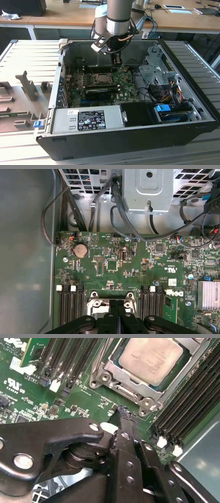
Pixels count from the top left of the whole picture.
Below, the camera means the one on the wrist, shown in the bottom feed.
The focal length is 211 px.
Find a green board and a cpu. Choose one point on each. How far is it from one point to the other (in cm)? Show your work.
Green board: pixel (20, 371), depth ≈ 19.1 cm
Cpu: pixel (155, 352), depth ≈ 17.2 cm
Offset across the image ≈ 11.9 cm
Depth offset = 19.1 − 17.2 = 1.9 cm
Straight-line distance = √(offset across the image² + depth offset²) = √(11.9² + 1.9²) = 12.1 cm
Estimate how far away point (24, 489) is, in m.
0.07
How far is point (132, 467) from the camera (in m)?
0.09
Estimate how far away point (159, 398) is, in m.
0.20
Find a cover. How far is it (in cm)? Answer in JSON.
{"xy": [108, 365], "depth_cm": 18.0}
